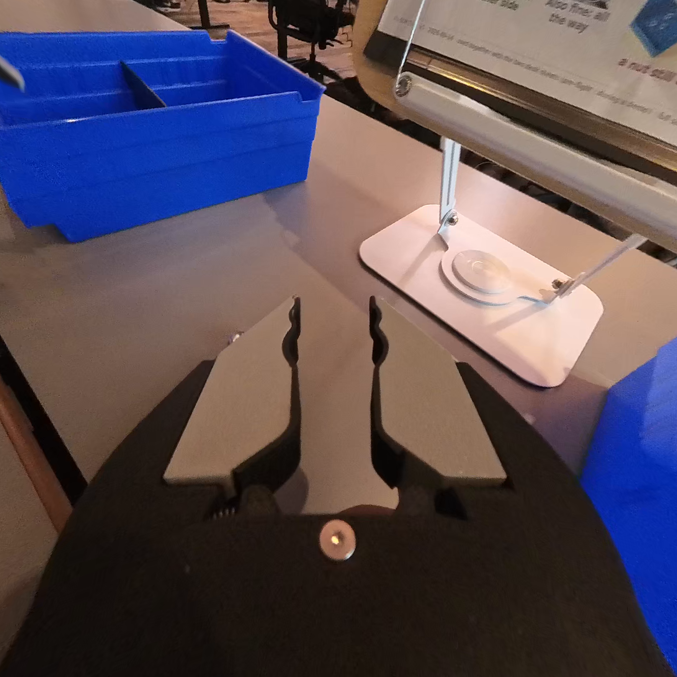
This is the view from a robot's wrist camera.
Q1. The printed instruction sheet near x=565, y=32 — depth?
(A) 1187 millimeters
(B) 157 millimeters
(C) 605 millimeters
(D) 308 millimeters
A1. (B)

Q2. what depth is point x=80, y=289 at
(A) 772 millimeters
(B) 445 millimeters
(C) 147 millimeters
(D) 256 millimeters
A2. (D)

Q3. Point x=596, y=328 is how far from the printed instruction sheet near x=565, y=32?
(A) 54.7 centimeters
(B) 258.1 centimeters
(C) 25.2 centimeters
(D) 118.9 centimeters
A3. (C)

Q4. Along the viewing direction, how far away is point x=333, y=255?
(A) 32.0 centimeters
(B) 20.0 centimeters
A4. (A)

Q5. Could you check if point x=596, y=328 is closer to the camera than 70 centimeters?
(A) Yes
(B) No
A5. (A)

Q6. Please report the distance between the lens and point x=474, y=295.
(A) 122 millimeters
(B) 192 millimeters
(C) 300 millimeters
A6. (C)

